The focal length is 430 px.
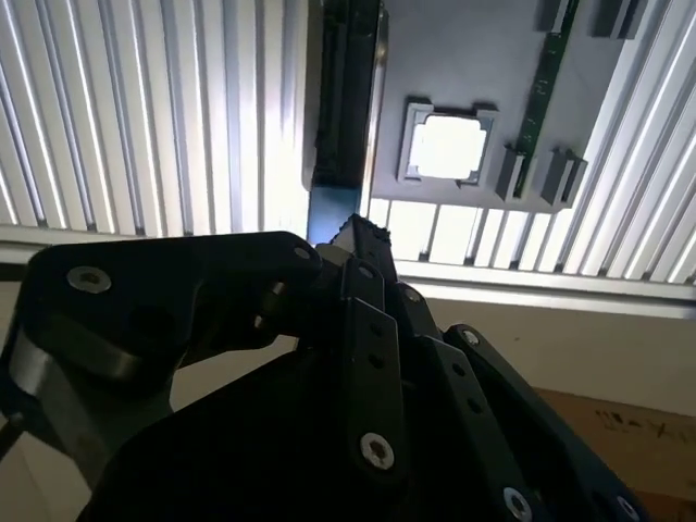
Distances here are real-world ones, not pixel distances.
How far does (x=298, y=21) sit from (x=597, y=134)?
0.751 ft

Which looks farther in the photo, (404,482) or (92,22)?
(92,22)

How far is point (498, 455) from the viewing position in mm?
73

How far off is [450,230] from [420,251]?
0.033 meters

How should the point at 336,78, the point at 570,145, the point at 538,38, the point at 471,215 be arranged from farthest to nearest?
the point at 471,215, the point at 570,145, the point at 538,38, the point at 336,78

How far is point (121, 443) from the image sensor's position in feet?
0.205

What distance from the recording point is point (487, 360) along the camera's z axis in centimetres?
10.8

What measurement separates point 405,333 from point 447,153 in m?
0.228

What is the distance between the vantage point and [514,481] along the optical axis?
2.74 inches

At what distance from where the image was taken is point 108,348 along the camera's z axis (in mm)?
65

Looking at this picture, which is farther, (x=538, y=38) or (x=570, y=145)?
(x=570, y=145)

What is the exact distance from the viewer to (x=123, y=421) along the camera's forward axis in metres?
0.065

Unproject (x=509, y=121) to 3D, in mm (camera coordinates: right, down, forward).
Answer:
(116, -98, 304)

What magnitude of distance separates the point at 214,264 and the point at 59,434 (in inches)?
1.59

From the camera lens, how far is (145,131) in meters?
0.329

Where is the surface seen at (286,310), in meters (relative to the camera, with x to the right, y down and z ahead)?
(-0.015, 0.013, 0.108)

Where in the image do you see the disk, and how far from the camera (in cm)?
(342, 108), 16.1 cm

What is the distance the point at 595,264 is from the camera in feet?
1.225
